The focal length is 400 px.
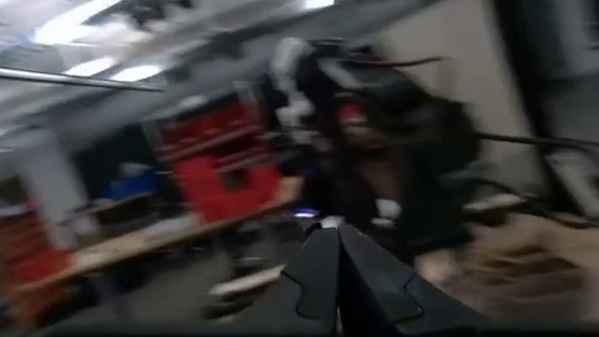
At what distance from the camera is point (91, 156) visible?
190.21 inches

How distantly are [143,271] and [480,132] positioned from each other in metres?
4.157

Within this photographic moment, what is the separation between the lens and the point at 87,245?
3.753m

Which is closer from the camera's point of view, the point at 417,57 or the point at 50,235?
the point at 417,57

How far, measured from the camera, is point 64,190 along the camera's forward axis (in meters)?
4.840

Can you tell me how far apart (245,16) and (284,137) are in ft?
5.798

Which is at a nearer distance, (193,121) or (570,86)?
(193,121)

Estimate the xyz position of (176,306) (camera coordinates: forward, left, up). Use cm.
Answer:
(336.9, 103.5, -116.3)

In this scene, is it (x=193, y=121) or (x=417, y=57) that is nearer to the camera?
(x=417, y=57)

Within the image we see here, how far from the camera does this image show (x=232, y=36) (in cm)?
494.5

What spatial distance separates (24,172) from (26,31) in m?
1.740

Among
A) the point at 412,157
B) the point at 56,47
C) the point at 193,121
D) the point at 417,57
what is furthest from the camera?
the point at 56,47

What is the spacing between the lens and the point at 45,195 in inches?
190.76

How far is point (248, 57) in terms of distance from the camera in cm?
493.9

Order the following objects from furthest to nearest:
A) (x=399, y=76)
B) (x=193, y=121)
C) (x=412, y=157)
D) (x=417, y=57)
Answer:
(x=193, y=121) > (x=417, y=57) > (x=399, y=76) > (x=412, y=157)

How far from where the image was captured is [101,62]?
177.81 inches

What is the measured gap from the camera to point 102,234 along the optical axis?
3.838 meters

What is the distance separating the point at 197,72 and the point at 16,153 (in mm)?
2351

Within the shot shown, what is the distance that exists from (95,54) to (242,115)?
6.629ft

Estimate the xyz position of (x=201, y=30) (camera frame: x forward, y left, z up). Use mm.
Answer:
(4516, 1091, 1533)

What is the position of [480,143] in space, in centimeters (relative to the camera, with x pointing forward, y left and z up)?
(43.1, -19.4, 2.7)

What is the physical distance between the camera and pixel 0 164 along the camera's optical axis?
465.8 cm

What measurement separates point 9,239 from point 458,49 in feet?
14.900
